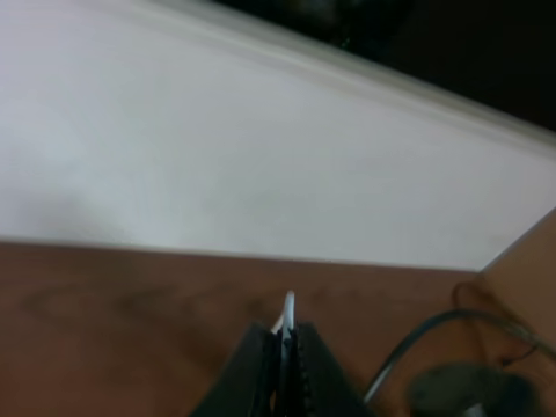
(1) Depth difference? the spot at column 335, row 222 vs. the spot at column 407, row 96. Tell me briefly.
Solution: 15.3 centimetres farther.
(2) checking depth order, the spot at column 56, row 205 or the spot at column 498, row 204 nearer the camera? Tell me briefly.
Solution: the spot at column 56, row 205
(3) Please determine whether the spot at column 419, row 313 is closer to the camera than the spot at column 160, row 387. True or false?
Solution: false
(4) What's the camera depth reading for the spot at column 156, row 140? Tell me briefly.
Solution: 47.6 centimetres or so.
